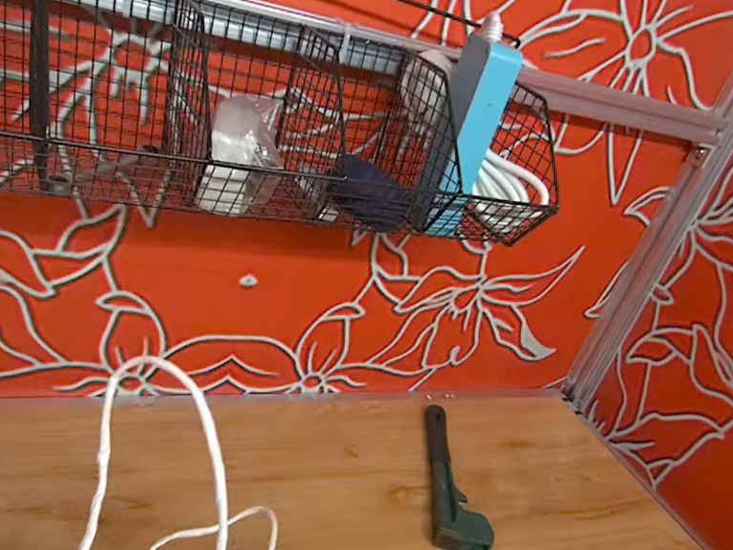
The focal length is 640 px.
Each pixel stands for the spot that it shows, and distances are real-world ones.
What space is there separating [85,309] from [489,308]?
20.65 inches

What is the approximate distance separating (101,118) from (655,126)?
65.1cm

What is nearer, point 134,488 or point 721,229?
point 134,488

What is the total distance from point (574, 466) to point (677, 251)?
325 mm

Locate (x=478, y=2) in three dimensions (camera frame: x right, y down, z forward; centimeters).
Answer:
(10.5, -24.9, 68.4)

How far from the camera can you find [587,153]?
84.6 cm

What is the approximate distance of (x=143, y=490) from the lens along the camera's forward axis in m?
0.58

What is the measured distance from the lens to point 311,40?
0.60 meters

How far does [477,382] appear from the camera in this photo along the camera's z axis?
95.8 cm

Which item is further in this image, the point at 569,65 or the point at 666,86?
the point at 666,86

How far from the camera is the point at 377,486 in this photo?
2.268ft

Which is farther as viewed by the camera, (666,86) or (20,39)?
(666,86)

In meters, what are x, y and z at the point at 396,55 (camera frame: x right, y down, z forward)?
(0.023, -0.190, 0.635)

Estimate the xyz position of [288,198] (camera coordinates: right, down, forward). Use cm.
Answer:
(-6.6, -5.6, 52.9)

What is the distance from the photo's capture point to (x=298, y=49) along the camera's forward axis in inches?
23.47

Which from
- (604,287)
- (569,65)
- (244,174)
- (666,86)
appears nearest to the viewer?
(244,174)

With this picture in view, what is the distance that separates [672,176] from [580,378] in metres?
0.30

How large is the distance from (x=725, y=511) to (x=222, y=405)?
65.4cm

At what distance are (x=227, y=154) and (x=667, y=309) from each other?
71.7 cm

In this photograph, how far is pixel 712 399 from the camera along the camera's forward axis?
89.3cm

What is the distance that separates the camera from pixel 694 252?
0.94m

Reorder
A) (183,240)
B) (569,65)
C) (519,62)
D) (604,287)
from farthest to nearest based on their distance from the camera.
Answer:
(604,287), (569,65), (183,240), (519,62)

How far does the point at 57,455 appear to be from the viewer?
57.8cm
